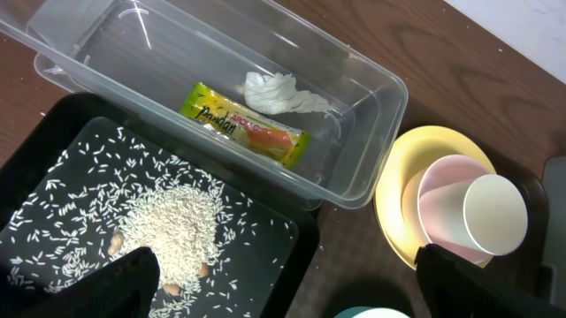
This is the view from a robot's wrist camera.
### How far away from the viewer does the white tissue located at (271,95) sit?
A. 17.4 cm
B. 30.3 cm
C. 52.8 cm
B. 30.3 cm

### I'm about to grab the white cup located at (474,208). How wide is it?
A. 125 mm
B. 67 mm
B. 67 mm

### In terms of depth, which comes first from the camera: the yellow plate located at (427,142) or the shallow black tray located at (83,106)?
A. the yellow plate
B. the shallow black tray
B. the shallow black tray

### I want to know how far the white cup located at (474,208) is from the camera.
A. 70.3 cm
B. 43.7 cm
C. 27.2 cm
C. 27.2 cm

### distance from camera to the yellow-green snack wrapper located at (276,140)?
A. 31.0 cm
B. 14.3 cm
A. 31.0 cm

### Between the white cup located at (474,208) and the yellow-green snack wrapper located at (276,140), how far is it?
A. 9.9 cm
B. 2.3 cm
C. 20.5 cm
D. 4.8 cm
C. 20.5 cm

